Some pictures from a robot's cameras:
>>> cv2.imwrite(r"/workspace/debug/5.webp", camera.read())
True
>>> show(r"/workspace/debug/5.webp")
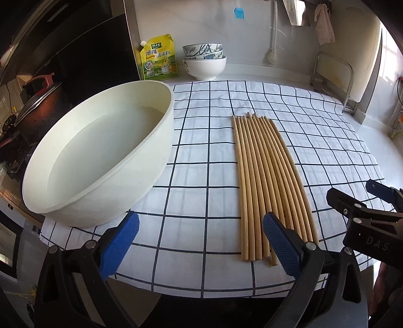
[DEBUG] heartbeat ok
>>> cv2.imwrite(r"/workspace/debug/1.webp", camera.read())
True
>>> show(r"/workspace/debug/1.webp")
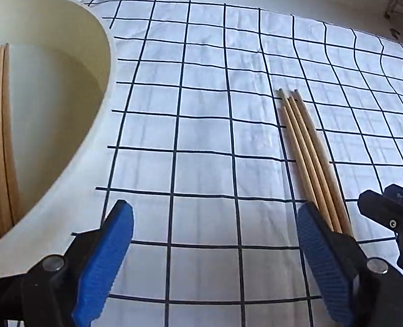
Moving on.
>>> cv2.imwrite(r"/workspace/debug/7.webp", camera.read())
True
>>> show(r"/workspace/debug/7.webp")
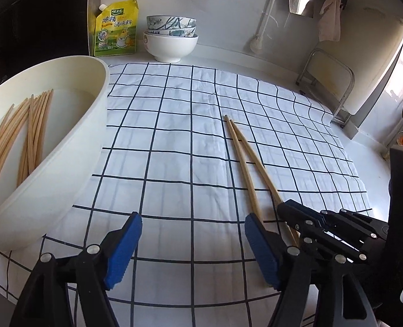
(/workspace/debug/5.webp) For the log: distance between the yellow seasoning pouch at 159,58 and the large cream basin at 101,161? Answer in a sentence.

The actual distance between the yellow seasoning pouch at 159,58 and the large cream basin at 101,161 is close to 0.440 metres.

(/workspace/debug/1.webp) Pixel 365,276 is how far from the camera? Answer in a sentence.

The range from the camera to pixel 365,276 is 0.071 metres.

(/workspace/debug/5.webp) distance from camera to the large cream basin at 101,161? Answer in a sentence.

Along the camera's viewing axis, the large cream basin at 101,161 is 0.195 metres out.

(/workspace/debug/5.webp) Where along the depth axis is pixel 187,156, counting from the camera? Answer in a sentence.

The z-distance from the camera to pixel 187,156 is 0.220 metres.

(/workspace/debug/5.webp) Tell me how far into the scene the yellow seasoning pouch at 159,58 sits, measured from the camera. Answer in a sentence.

The camera sees the yellow seasoning pouch at 159,58 at a depth of 0.423 metres.

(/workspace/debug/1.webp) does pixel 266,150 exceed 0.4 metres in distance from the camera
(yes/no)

No

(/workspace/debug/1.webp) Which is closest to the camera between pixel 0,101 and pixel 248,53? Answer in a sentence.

Out of pixel 0,101 and pixel 248,53, closest to the camera is pixel 0,101.

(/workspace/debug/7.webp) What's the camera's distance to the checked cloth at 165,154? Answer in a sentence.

The camera depth at the checked cloth at 165,154 is 0.195 metres.

